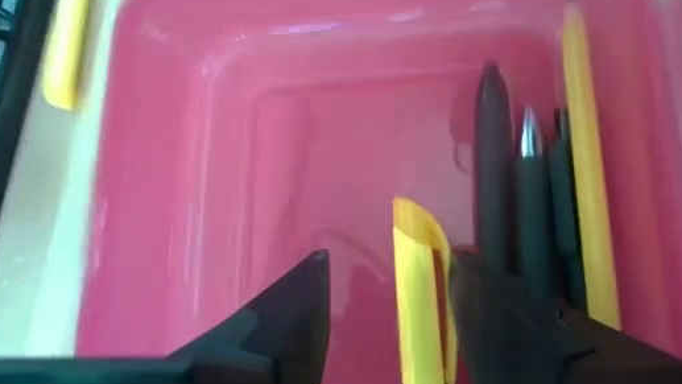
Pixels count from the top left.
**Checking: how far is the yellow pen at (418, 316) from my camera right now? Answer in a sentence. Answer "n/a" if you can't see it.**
I'd estimate 112 millimeters.

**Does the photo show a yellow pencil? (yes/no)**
Yes.

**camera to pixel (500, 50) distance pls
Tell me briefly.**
Close to 138 millimeters.

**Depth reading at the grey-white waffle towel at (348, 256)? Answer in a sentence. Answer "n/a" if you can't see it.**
n/a

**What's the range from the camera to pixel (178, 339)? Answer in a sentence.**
It's roughly 159 millimeters from the lens.

